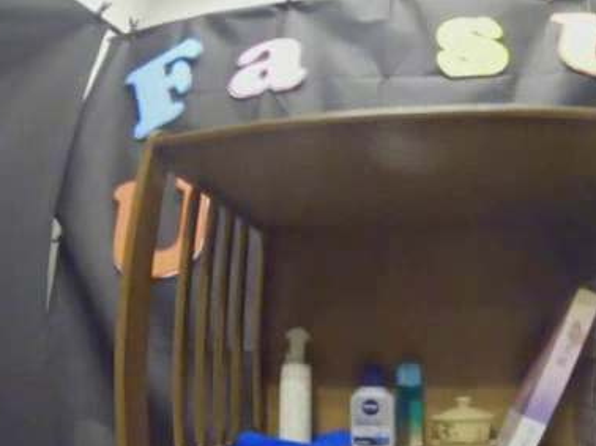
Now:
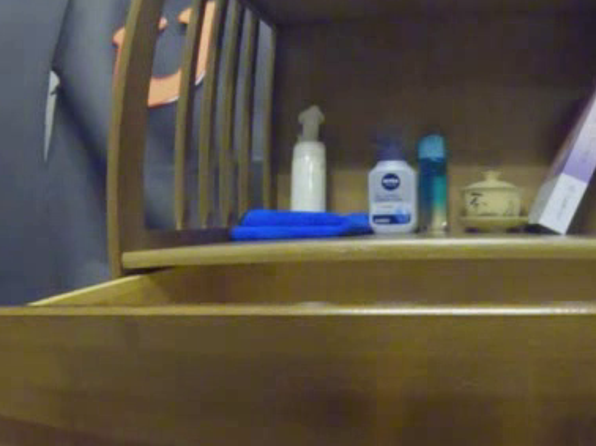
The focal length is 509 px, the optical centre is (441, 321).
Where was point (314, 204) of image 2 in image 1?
[301, 425]
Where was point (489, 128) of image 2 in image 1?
[463, 346]
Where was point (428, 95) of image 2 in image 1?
[406, 307]
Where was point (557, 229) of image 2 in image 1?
out of view
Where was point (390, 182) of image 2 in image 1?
[370, 407]
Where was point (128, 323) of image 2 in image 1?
out of view
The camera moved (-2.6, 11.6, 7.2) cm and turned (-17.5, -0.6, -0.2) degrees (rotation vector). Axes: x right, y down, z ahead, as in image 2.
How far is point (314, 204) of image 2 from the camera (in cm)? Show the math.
Same point in image 1: (301, 425)
Lens distortion: too large to triangulate
Depth by eye ≈ 59.9 cm
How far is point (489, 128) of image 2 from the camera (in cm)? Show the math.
Same point in image 1: (463, 346)
Lens distortion: too large to triangulate
Depth by eye ≈ 61.2 cm
